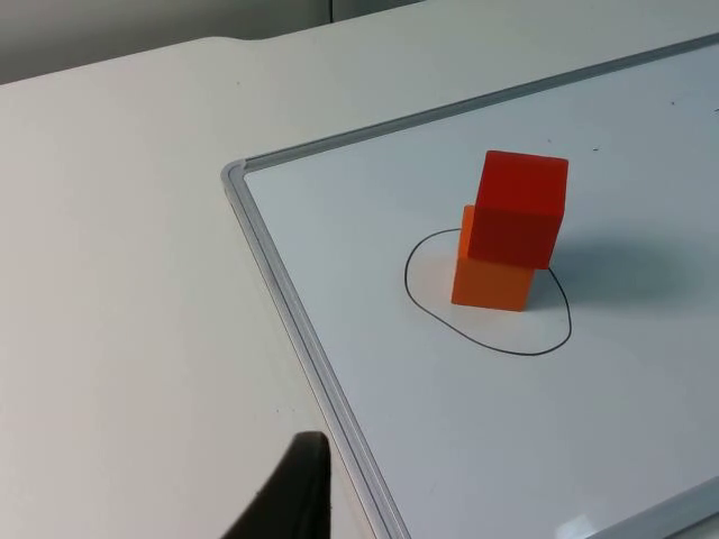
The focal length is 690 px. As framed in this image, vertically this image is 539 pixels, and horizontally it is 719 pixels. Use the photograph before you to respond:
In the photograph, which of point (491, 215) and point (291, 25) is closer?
point (491, 215)

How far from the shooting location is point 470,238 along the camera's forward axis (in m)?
0.43

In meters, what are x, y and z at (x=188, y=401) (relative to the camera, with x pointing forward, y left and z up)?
(0.438, 0.111, -0.076)

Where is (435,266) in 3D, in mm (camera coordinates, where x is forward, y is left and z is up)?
(503, -52, 11)

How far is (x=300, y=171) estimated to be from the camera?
1.897 ft

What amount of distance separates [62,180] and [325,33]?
0.32 meters

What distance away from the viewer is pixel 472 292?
46.6cm

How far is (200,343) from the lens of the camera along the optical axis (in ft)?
1.53

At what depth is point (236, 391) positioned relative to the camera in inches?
17.38

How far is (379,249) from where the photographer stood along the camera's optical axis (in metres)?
0.52

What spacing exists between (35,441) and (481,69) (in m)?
0.51

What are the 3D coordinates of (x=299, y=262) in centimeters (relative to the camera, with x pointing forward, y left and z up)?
(51.0, 4.8, 1.5)

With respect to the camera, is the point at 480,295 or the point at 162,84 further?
the point at 162,84

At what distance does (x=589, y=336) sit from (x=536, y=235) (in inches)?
3.75

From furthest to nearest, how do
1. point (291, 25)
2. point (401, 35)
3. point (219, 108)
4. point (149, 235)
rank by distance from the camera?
point (291, 25) → point (401, 35) → point (219, 108) → point (149, 235)

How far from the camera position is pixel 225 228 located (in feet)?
1.77

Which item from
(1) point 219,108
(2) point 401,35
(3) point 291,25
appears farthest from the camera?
(3) point 291,25

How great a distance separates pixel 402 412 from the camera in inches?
16.79

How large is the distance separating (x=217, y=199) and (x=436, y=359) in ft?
0.77

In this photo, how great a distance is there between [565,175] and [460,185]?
15.5cm

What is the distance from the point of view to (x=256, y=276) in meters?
0.51

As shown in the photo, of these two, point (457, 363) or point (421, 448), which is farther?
point (457, 363)

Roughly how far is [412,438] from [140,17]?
22.12 inches
